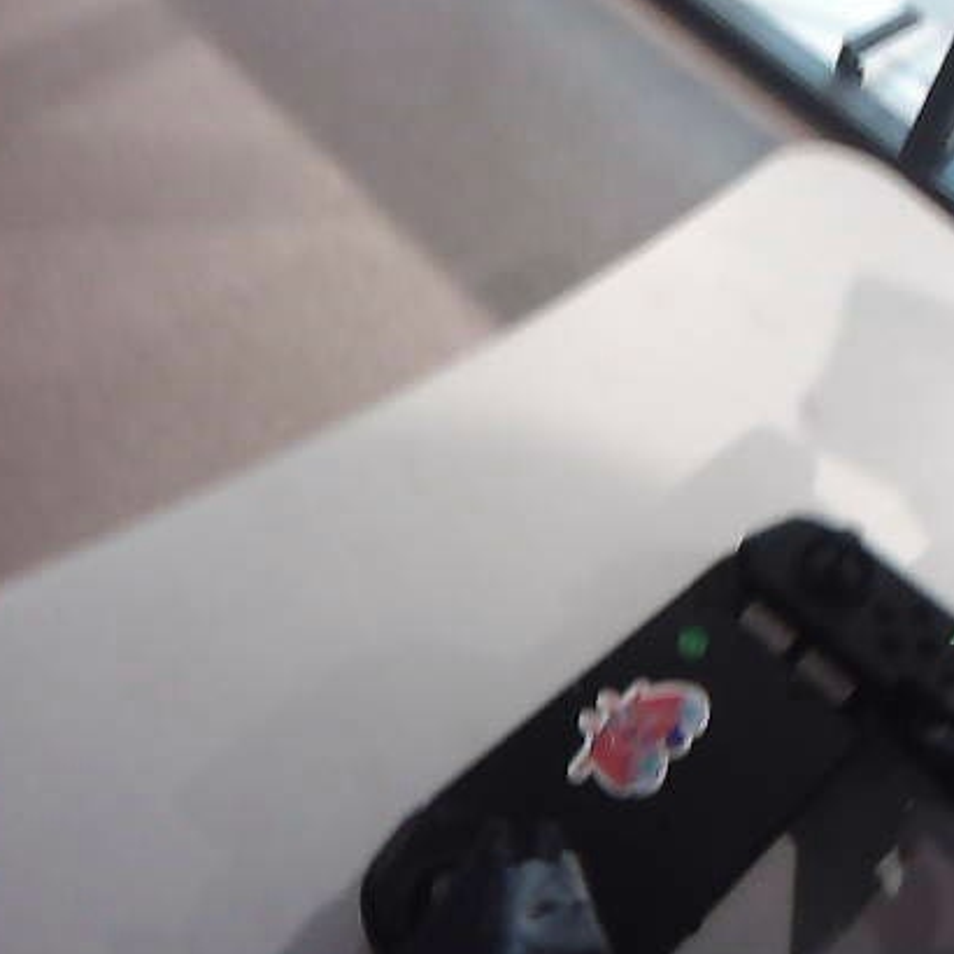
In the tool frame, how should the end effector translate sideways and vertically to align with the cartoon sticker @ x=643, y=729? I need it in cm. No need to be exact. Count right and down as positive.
[1, 17]
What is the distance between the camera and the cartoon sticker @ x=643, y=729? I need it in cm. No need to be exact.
34
